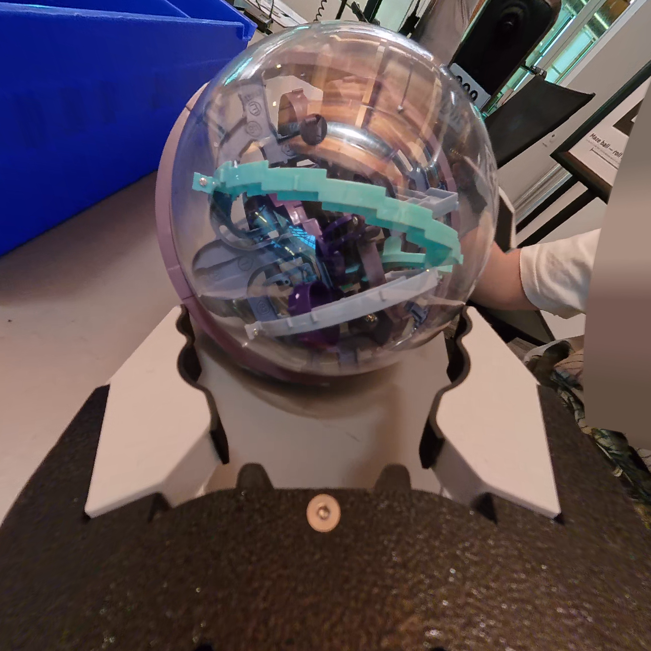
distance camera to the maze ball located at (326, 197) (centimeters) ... 8.9
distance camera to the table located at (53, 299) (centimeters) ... 14.1
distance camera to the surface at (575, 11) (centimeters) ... 407.6
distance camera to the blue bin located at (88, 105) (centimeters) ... 13.7
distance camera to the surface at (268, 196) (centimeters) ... 9.9
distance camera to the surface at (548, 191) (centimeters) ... 317.6
